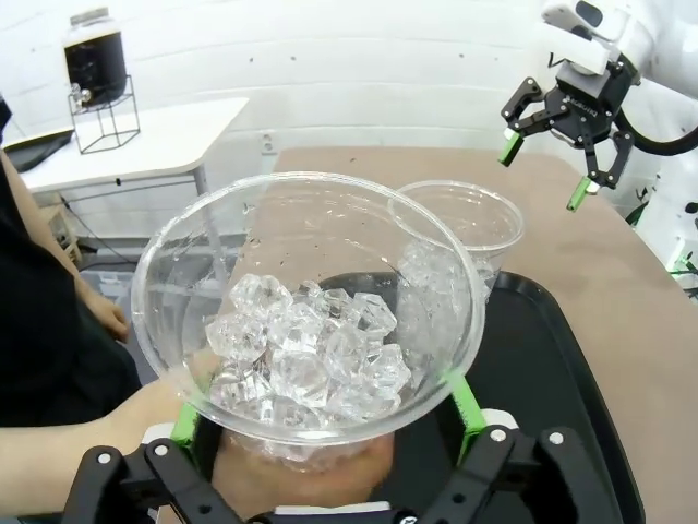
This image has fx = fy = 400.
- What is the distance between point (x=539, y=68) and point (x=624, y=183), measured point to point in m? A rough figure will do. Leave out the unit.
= 0.8
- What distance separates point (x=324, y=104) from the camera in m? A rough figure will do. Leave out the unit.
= 1.5
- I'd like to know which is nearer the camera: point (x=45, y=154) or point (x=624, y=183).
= point (x=45, y=154)
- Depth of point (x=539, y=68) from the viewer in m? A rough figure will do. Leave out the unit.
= 1.4
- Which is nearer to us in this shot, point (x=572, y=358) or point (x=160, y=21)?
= point (x=572, y=358)
